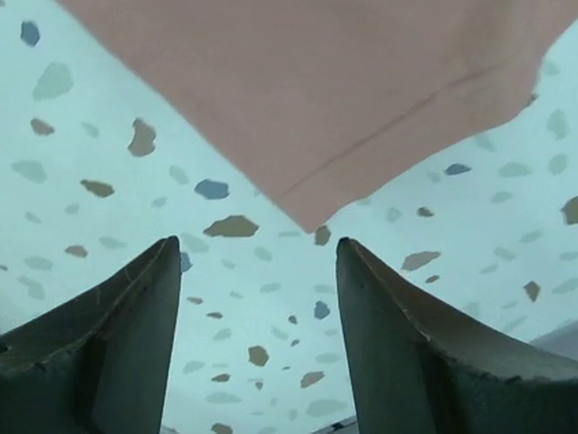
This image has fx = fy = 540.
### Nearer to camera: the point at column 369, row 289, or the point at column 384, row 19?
the point at column 369, row 289

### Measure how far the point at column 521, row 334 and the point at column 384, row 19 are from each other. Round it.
approximately 9 inches

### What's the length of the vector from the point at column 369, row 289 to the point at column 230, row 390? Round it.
approximately 11 inches

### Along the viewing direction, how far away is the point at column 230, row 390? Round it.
approximately 14 inches

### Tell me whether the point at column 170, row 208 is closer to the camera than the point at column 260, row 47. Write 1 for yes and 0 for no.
0

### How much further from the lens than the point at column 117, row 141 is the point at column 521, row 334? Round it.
approximately 4 inches

